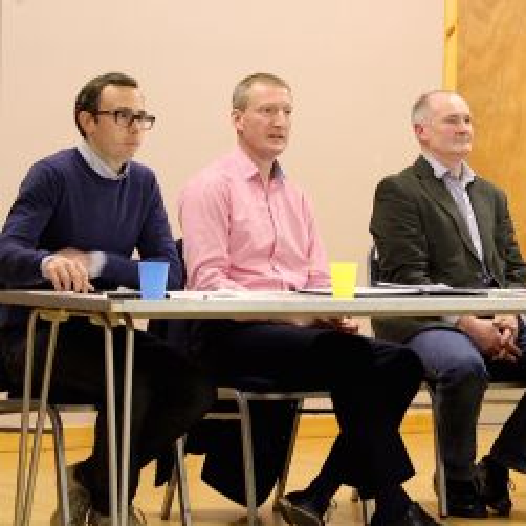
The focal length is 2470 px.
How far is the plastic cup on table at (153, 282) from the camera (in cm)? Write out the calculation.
Edge pixels: (153, 261), (153, 299)
True span ≈ 7.5 cm
Apparent span = 299 - 261 = 38 px
Depth = focal length × true span / apparent span = 2470 × 7.5 / 38 = 487.5 cm
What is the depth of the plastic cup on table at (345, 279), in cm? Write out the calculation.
Edge pixels: (344, 261), (344, 297)
True span ≈ 7.6 cm
Apparent span = 297 - 261 = 36 px
Depth = focal length × true span / apparent span = 2470 × 7.6 / 36 = 521.4 cm
